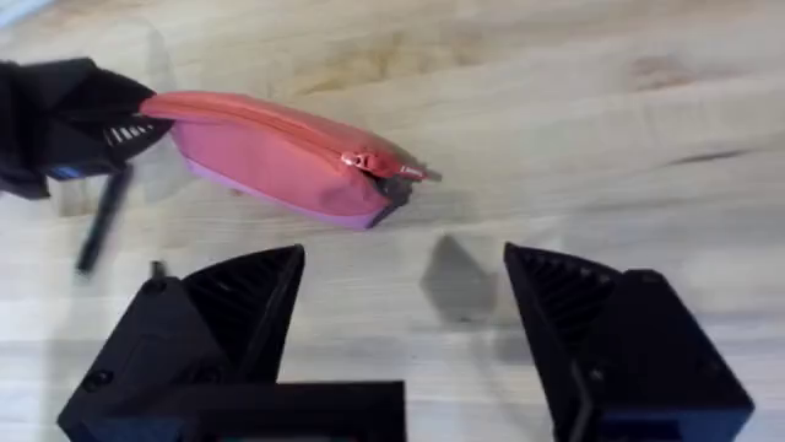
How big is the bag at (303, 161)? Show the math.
True size ~ 23.0 cm
Edge pixels: (142, 108), (406, 196)
Size in pixels = sqrt((406 - 142)**2 + (196 - 108)**2) = 278 px
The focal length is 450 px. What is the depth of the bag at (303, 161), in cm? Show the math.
Depth = focal length * true size / size in pixels = 450 * 23.0 / 278 = 37.2 cm
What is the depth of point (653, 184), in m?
0.339
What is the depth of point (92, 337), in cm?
48.8
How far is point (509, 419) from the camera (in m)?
0.355
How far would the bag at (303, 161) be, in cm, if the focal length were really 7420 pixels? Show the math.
Depth = focal length * true size / size in pixels = 7420 * 23.0 / 278 = 613.9 cm
